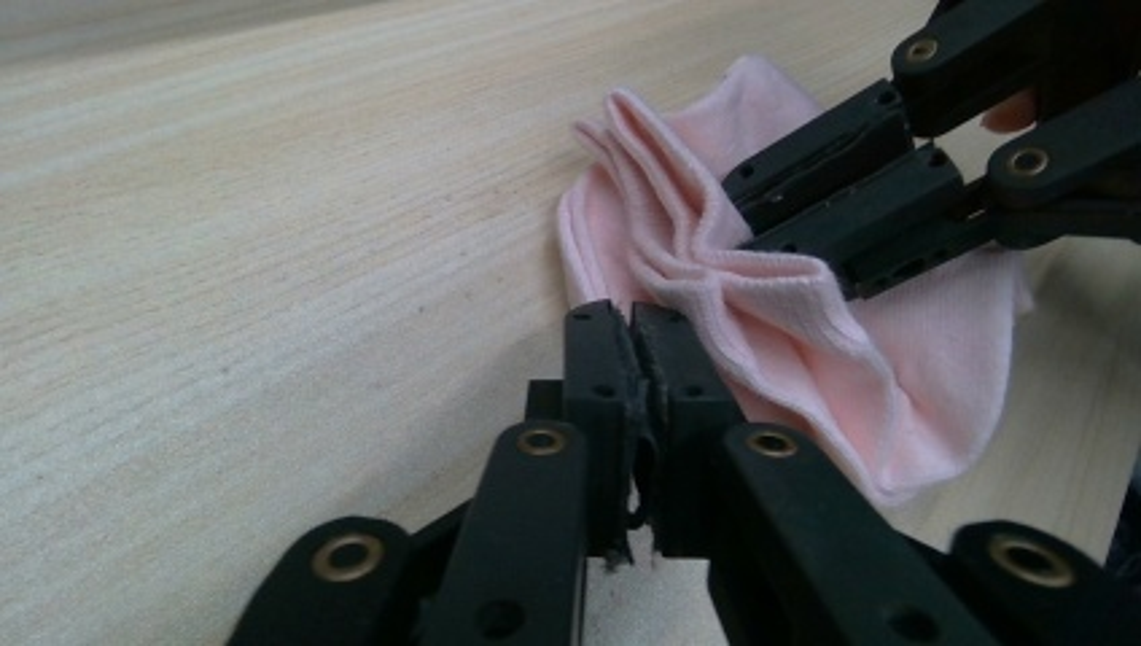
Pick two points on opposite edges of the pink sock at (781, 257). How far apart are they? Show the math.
Physical size ~ 10.6 cm
Endpoints: (576, 123), (1002, 402)
Size in pixels = sqrt((1002 - 576)**2 + (402 - 123)**2) = 509 px
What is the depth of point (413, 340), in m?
0.108
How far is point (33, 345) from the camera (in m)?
0.089
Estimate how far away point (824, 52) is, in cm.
21.6
